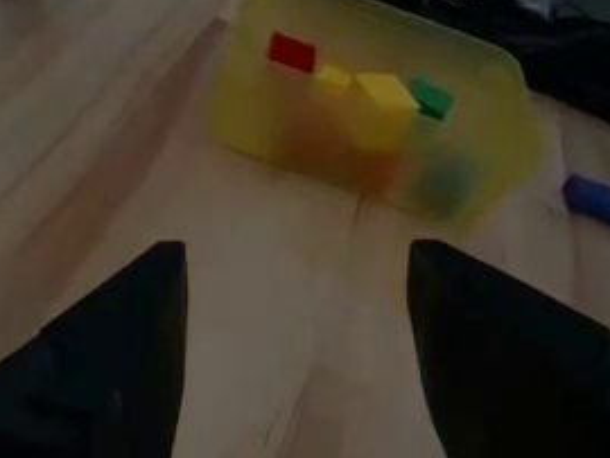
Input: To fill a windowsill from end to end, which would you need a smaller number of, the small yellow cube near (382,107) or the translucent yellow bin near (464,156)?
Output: the translucent yellow bin
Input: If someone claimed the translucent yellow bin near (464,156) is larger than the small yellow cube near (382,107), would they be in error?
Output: no
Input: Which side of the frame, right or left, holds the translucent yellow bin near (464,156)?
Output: right
